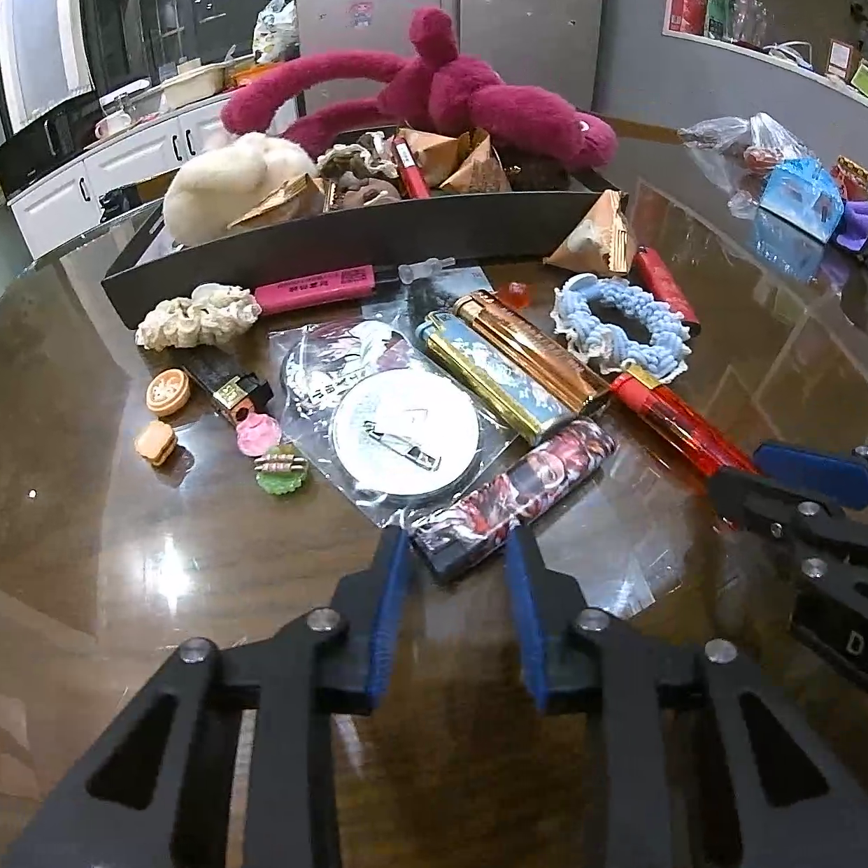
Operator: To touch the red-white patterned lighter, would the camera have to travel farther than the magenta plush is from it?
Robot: No.
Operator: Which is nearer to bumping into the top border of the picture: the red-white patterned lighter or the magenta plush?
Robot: The magenta plush.
